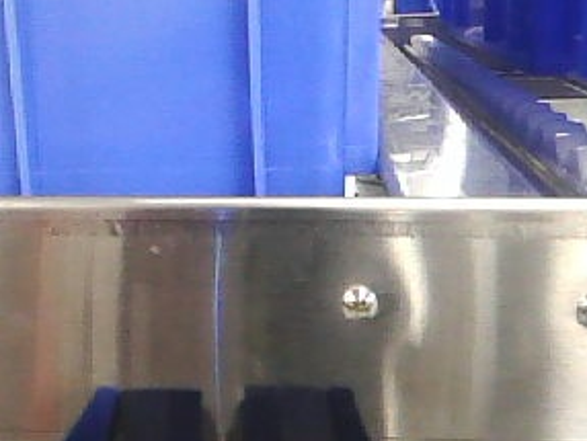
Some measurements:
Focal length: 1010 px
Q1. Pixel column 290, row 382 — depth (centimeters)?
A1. 26.1cm

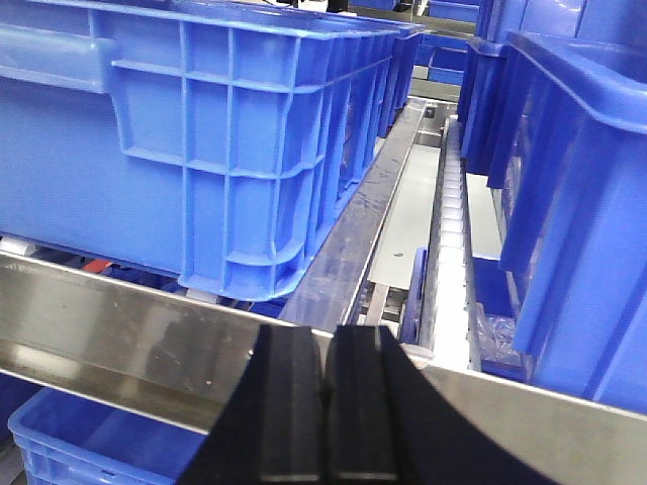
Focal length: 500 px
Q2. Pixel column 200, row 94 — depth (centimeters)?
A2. 25.9cm

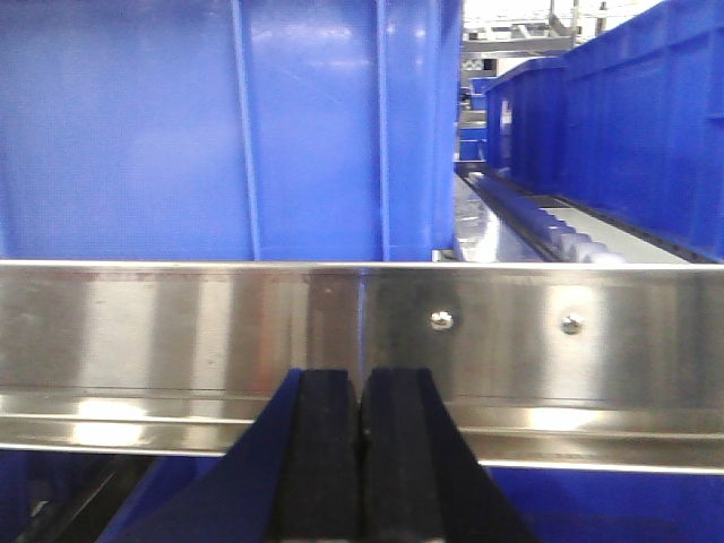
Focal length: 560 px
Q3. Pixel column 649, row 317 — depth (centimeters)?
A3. 24.0cm

